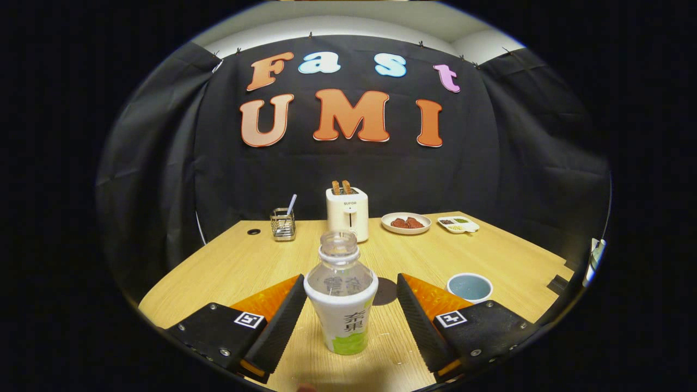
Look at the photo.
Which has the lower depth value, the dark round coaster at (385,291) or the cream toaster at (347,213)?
Going with the dark round coaster.
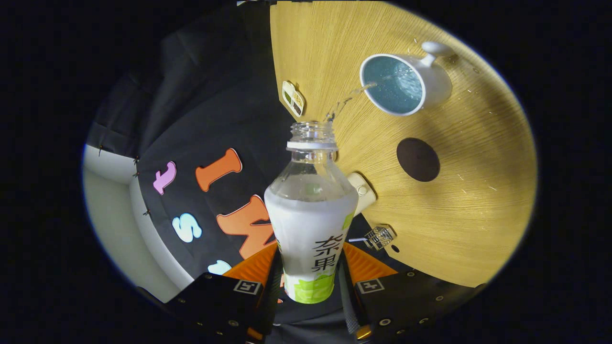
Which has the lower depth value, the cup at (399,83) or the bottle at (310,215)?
Going with the bottle.
